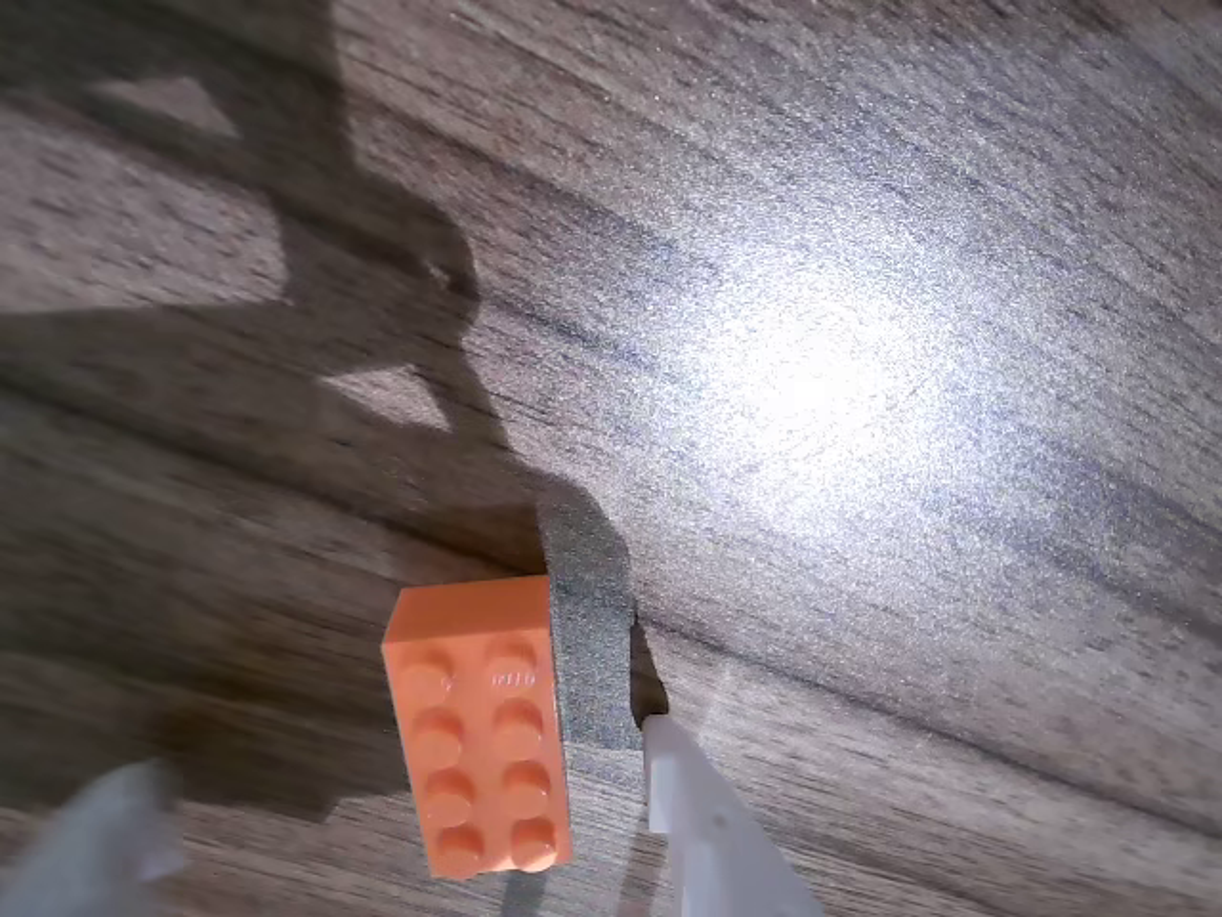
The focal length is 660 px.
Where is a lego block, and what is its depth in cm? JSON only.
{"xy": [468, 644], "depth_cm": 6.6}
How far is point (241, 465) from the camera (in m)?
0.068
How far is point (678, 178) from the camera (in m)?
0.061
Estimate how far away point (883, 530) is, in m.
0.076
